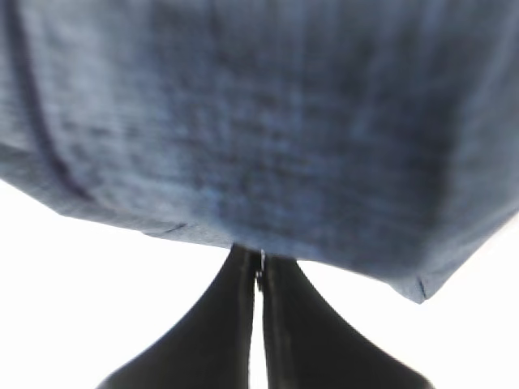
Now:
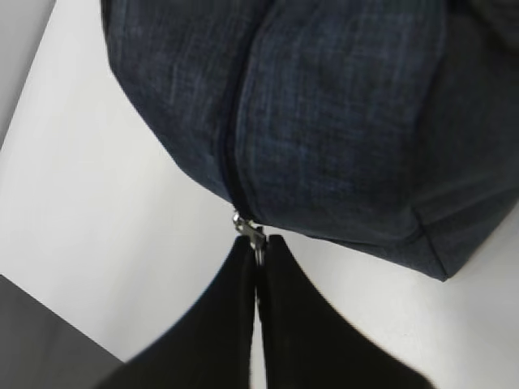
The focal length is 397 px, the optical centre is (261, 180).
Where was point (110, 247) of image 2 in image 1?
out of view
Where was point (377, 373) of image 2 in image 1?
on the gripper
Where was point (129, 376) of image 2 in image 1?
on the gripper
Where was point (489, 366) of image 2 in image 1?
out of view
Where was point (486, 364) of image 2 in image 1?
out of view
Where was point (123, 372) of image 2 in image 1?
on the gripper
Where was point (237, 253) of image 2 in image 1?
on the gripper
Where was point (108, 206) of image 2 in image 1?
out of view
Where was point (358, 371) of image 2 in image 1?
on the gripper
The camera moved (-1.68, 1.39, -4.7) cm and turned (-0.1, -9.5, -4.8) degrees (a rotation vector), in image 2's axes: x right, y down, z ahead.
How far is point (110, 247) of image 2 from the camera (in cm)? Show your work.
Match in image 1: out of view, so can't triangulate
Depth by eye ~ 33.5 cm
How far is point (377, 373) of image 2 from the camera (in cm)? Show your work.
Match in image 1: it moves with the camera, so can't triangulate
Depth by eye ~ 5.8 cm
